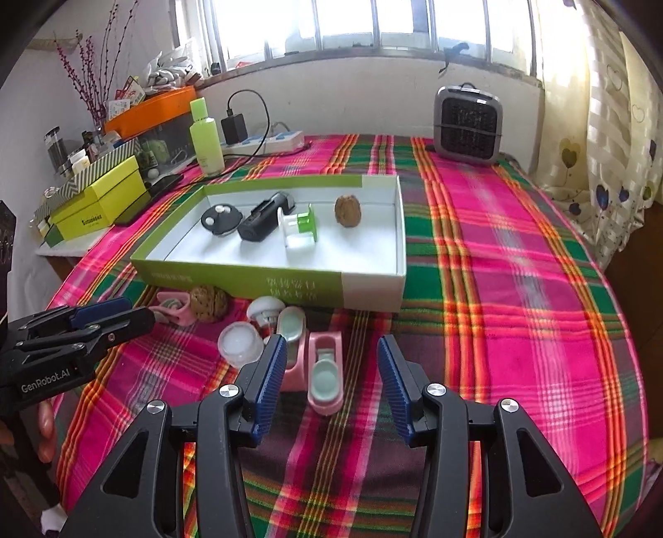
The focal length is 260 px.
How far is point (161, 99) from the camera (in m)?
0.394
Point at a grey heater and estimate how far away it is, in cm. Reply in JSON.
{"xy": [468, 114], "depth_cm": 29.6}
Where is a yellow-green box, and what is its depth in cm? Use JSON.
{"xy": [120, 182], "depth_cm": 36.9}
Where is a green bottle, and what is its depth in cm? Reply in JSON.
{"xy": [203, 129], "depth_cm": 35.4}
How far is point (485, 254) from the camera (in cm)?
19.5
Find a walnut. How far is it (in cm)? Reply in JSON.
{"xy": [346, 208], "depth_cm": 22.2}
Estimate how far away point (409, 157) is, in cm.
37.9
